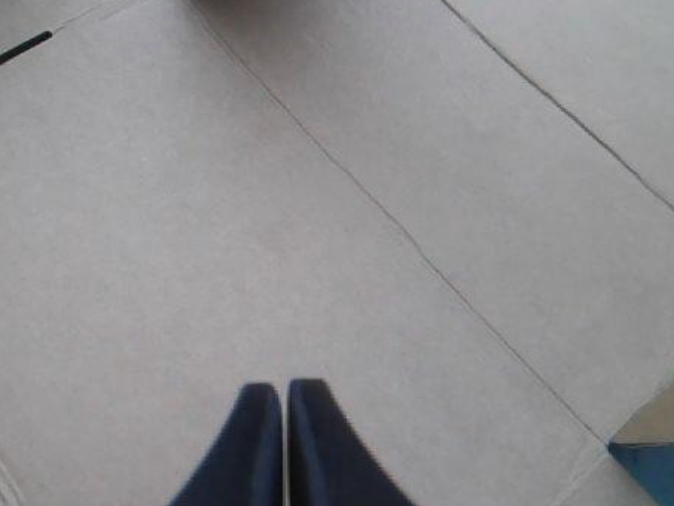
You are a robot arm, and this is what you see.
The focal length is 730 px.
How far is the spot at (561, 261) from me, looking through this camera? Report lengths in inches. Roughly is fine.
about 13 inches
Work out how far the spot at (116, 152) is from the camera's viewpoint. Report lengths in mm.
about 309 millimetres
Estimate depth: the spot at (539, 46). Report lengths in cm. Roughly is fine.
about 37 centimetres
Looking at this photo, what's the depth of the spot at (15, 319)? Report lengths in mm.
about 272 millimetres
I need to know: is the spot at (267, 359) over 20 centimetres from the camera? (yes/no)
yes
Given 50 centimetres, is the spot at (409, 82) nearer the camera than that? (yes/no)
yes
